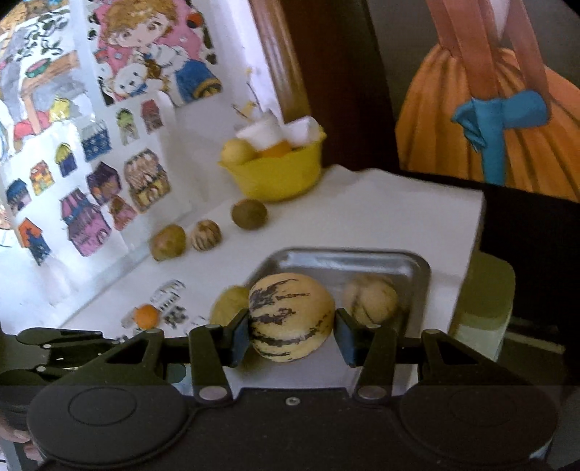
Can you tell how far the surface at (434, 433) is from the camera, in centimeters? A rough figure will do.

4 cm

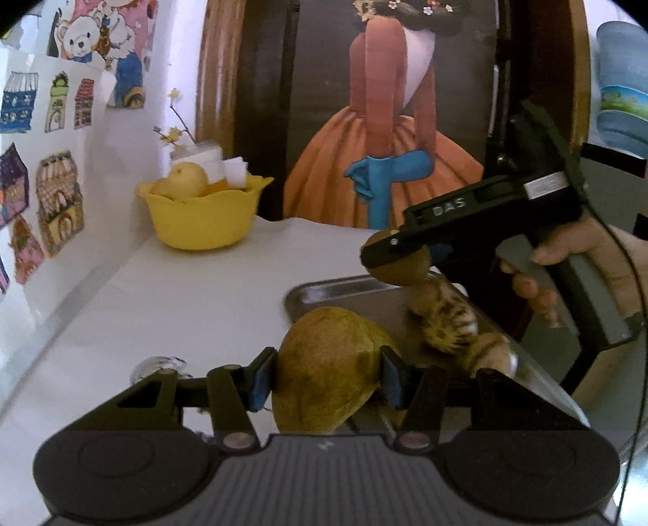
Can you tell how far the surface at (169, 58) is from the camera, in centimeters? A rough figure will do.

39 cm

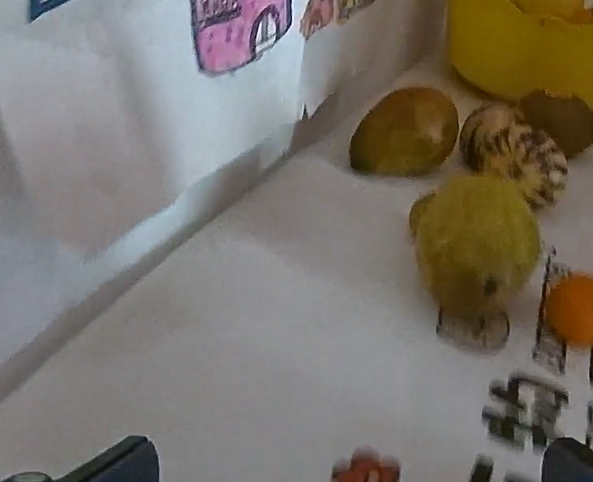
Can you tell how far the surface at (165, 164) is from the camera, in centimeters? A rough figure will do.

22 cm

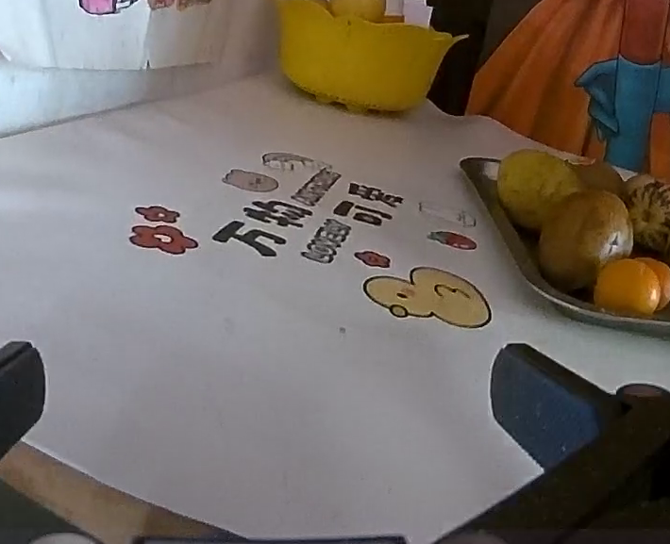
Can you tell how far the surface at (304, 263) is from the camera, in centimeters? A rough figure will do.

32 cm

